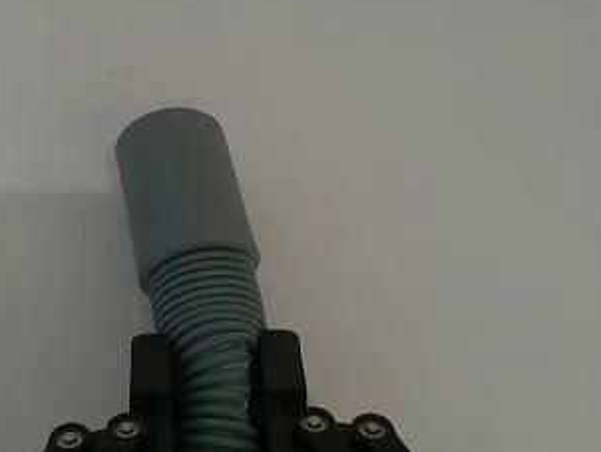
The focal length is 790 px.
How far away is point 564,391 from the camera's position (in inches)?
7.63

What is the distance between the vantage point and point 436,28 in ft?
0.798

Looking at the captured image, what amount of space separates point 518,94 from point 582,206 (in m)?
0.038

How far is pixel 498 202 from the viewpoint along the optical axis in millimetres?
217

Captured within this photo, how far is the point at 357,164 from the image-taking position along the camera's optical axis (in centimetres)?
21.7

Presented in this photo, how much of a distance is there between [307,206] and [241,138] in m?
0.027

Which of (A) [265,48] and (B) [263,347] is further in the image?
(A) [265,48]

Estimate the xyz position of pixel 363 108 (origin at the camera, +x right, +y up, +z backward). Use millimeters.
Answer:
(17, 33, -226)

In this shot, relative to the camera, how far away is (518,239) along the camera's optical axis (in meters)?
0.213

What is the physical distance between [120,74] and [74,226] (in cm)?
4.9

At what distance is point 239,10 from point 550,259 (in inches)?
4.43

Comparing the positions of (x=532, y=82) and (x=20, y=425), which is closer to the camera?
(x=20, y=425)

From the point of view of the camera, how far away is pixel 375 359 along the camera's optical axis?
7.54 inches

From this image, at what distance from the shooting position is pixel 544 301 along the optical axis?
0.205m

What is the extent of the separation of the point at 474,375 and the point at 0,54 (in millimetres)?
154

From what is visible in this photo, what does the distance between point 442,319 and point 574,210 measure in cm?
5.0

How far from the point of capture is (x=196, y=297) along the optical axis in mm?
174

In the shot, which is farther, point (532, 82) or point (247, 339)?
point (532, 82)

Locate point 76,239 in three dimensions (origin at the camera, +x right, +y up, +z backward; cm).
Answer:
(-5.7, -0.4, -19.5)

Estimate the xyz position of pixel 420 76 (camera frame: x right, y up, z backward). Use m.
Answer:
(0.034, 0.043, -0.234)

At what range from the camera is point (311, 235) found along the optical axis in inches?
8.06
